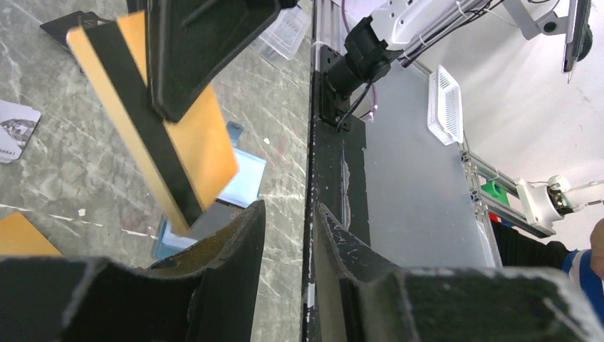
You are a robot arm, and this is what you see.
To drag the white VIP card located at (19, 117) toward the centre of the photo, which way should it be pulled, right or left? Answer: right
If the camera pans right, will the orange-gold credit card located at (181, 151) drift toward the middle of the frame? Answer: no
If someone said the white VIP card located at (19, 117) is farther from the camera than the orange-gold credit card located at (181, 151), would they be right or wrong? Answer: right
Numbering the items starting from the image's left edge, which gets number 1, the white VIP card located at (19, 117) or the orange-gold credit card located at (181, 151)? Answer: the white VIP card
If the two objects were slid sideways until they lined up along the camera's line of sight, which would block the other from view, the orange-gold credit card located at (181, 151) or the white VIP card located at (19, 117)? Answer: the orange-gold credit card
